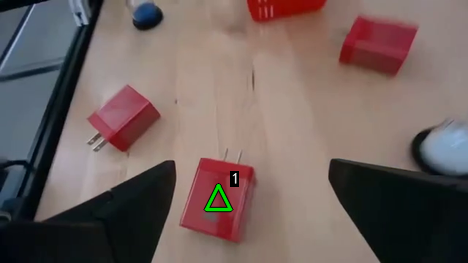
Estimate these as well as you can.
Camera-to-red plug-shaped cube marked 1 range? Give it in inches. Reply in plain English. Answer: Maybe 7.0 inches.
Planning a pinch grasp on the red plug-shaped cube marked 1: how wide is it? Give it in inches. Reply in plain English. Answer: About 1.7 inches, judging by the image.
